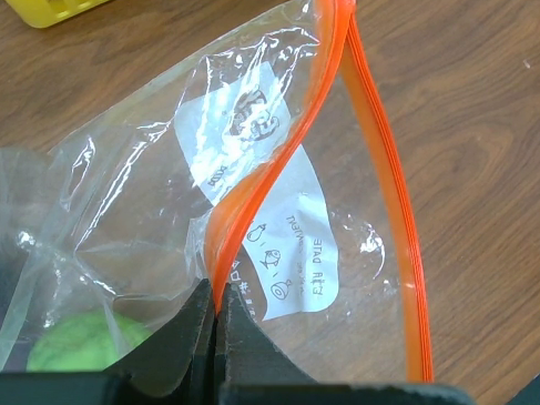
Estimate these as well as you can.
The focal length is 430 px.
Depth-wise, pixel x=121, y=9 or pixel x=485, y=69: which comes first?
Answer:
pixel x=121, y=9
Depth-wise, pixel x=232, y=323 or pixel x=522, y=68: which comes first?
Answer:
pixel x=232, y=323
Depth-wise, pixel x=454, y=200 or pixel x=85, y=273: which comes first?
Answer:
pixel x=85, y=273
